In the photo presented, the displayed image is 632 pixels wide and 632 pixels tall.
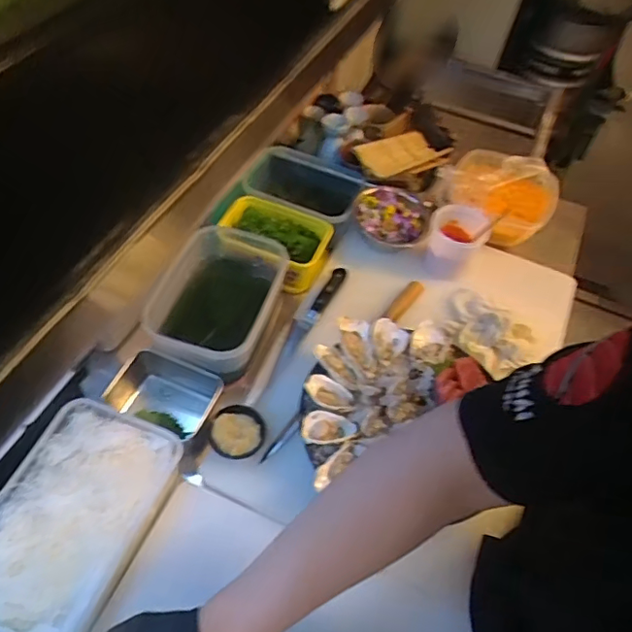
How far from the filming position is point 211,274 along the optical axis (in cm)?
86.2

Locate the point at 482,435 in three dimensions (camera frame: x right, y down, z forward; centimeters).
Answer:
(13.2, 9.5, 43.2)

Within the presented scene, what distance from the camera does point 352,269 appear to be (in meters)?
0.893

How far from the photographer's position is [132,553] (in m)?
0.581

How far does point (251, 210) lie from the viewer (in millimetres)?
910

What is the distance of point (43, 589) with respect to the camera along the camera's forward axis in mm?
530

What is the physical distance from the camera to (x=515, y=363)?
0.812 metres

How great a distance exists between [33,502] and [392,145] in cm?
78.9

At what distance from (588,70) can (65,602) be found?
1990 mm

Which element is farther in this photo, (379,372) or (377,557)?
(379,372)

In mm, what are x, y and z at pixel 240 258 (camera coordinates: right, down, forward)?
(-120, -90, 858)

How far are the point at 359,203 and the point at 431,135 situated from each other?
24.3cm

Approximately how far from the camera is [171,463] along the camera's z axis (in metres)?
0.655

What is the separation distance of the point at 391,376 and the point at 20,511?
1.502 feet

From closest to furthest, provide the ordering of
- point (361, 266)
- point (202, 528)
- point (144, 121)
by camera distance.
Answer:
point (144, 121), point (202, 528), point (361, 266)

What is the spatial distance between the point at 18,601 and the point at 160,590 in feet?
0.577

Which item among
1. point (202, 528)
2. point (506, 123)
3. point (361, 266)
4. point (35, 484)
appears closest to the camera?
point (35, 484)

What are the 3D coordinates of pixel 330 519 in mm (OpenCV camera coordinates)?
(12, 167, 441)

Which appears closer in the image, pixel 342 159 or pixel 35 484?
pixel 35 484

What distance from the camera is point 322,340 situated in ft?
2.767

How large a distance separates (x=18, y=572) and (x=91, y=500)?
94 mm

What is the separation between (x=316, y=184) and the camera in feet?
3.258

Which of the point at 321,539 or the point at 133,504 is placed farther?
the point at 133,504
